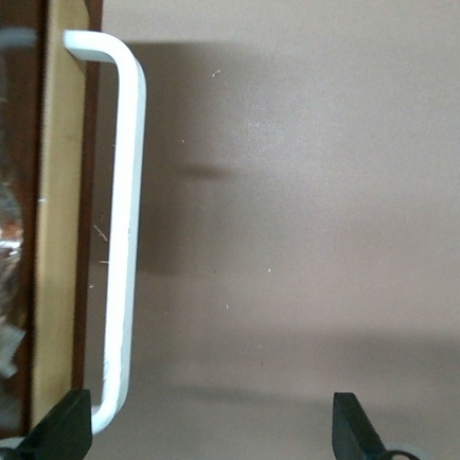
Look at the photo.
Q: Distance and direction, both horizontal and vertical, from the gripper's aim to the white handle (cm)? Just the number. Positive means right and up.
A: -4.6, 14.1
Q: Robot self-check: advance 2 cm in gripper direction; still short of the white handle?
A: No.
